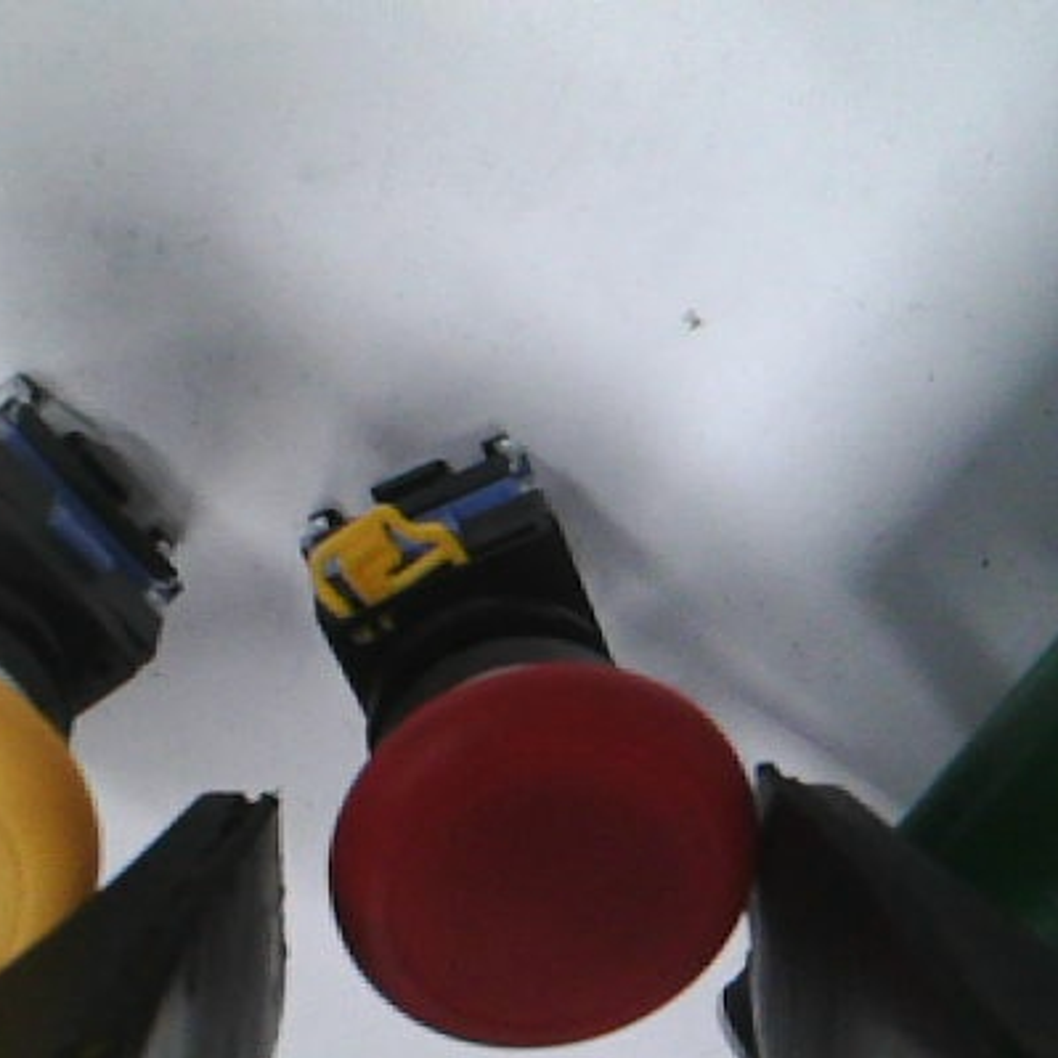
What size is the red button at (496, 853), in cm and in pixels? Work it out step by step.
Physical size ≈ 3.9 cm
Edges: (332, 853), (754, 853)
Size in the image = 754 − 332 = 422 px
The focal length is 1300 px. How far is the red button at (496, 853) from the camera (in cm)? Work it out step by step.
Distance from the camera = focal length × physical size ÷ size in the image = 1300 × 3.9 ÷ 422 = 12.0 cm
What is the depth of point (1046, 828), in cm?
13.0
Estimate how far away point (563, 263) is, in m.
0.169
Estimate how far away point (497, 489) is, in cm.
16.2
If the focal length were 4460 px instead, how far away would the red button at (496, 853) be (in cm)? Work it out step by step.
Distance from the camera = focal length × physical size ÷ size in the image = 4460 × 3.9 ÷ 422 = 41.2 cm
